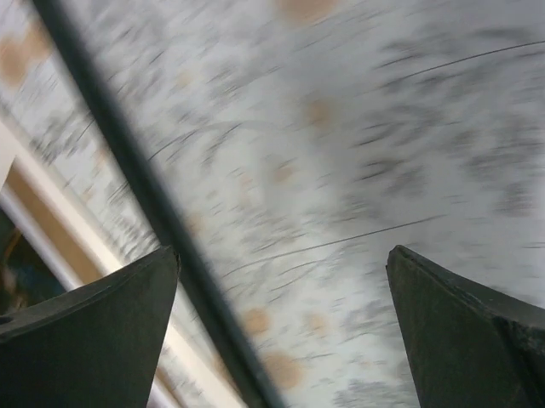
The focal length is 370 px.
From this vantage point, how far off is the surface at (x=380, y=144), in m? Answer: Approximately 0.194 metres
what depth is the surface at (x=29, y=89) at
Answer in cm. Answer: Approximately 30.7 centimetres
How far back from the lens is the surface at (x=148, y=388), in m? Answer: Approximately 0.119 metres
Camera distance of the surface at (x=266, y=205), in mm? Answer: Approximately 232 millimetres
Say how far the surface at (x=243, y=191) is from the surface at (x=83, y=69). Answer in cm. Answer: Approximately 15.7 centimetres
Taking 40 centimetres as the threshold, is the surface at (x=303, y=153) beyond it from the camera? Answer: No
